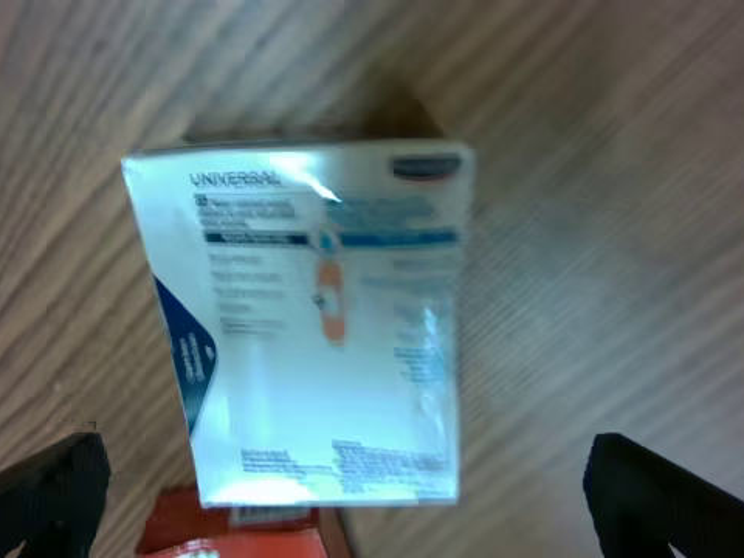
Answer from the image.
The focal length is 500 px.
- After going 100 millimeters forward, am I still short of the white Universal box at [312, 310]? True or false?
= false
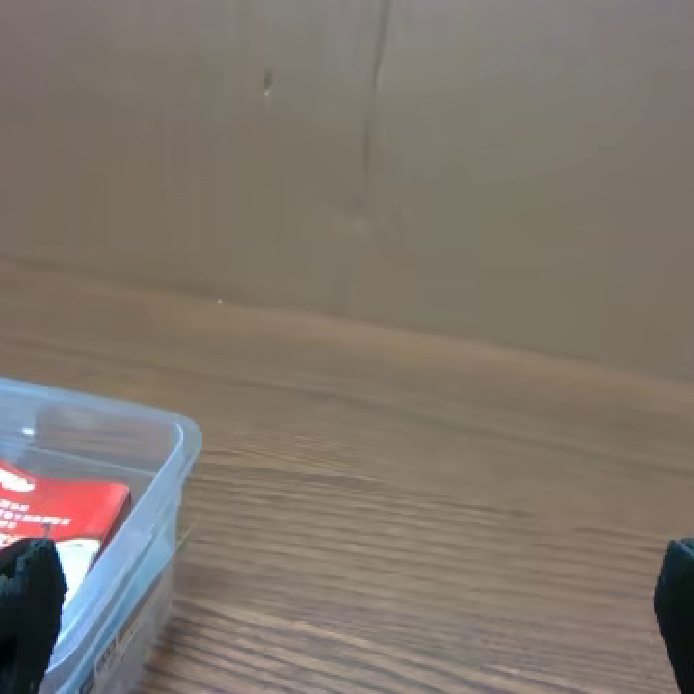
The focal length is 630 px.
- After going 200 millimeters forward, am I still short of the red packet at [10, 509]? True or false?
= false
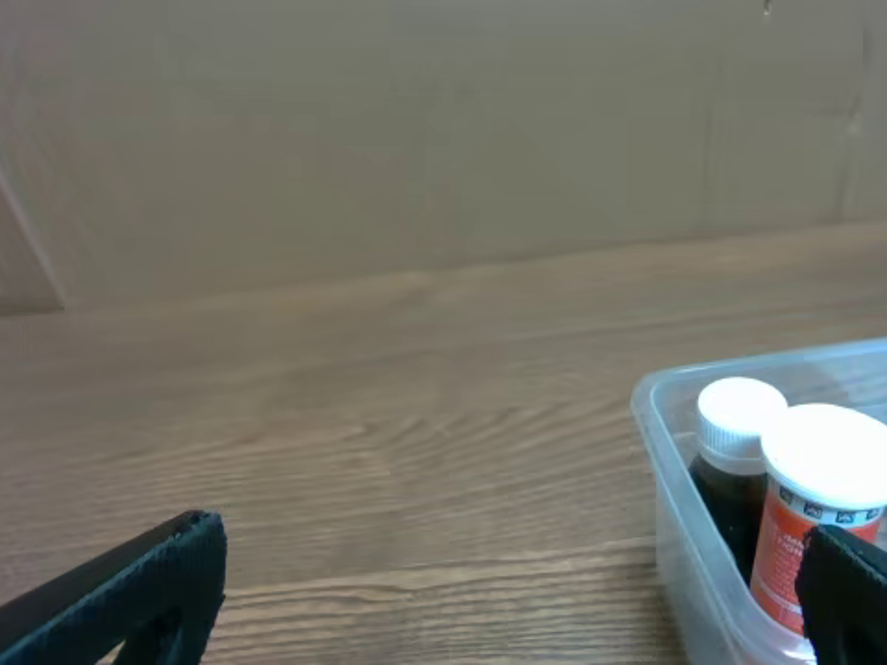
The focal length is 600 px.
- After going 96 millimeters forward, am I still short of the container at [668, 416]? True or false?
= true
